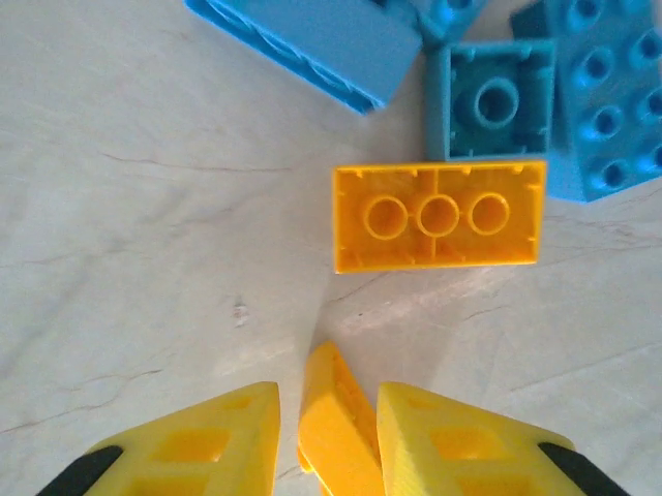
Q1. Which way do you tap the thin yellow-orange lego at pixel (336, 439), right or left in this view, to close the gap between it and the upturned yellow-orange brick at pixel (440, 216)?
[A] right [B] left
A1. [A] right

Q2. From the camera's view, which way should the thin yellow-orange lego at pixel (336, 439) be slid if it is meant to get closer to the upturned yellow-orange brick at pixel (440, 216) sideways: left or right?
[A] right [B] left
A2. [A] right

